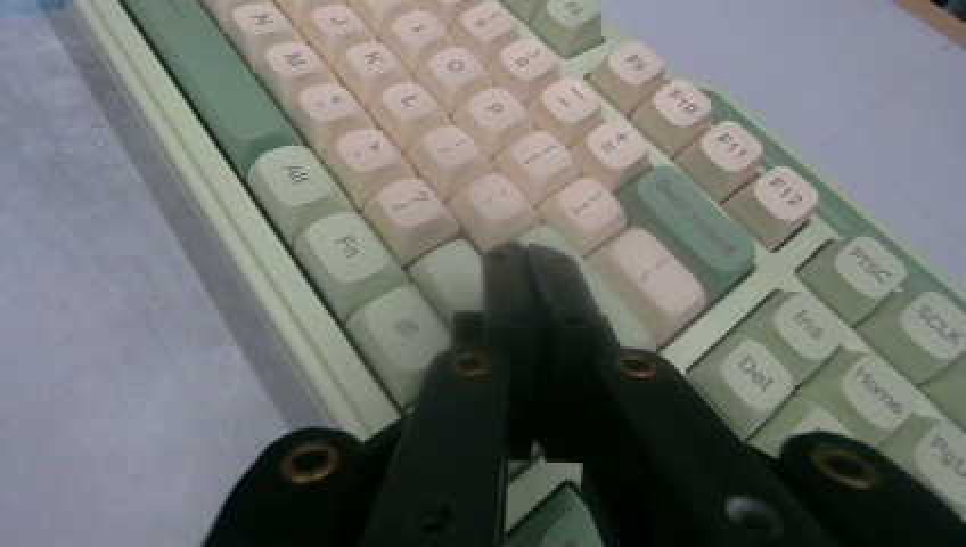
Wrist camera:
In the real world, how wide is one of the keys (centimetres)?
1.7 cm
